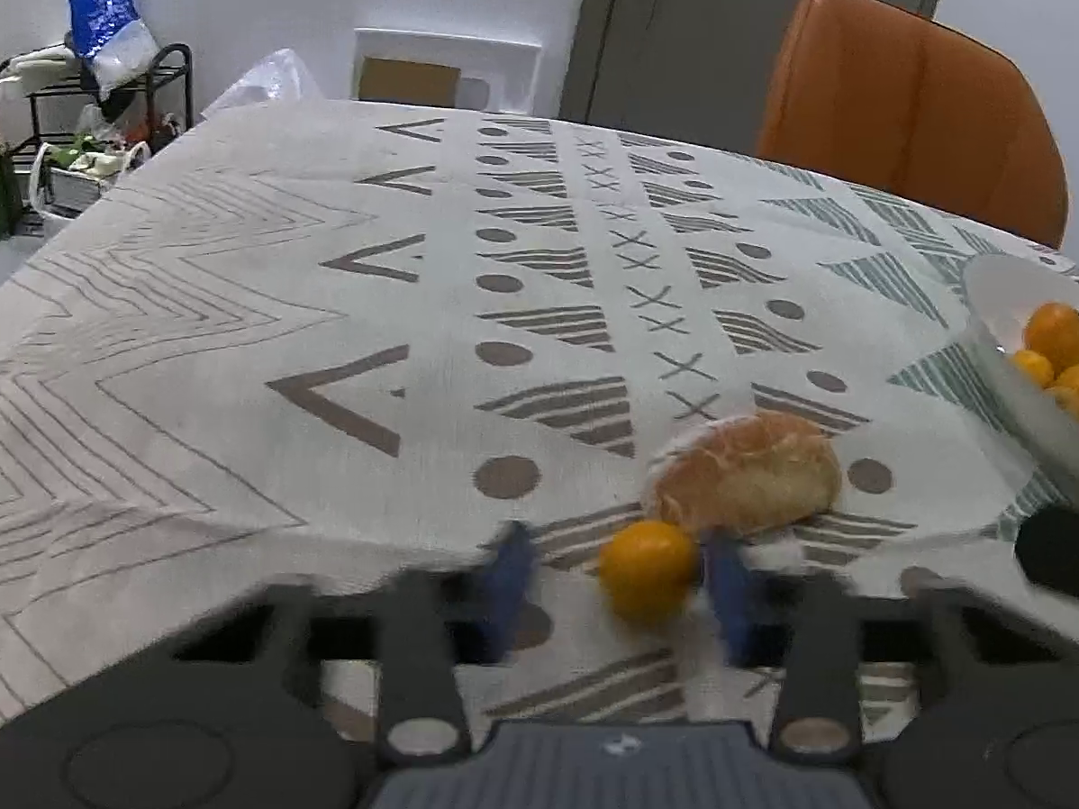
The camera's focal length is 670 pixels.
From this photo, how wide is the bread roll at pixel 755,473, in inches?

1.3 in

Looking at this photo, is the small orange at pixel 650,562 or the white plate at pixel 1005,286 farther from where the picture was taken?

The white plate

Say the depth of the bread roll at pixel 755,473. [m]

0.191 m

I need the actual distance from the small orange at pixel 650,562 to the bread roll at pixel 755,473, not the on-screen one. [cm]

5.2 cm

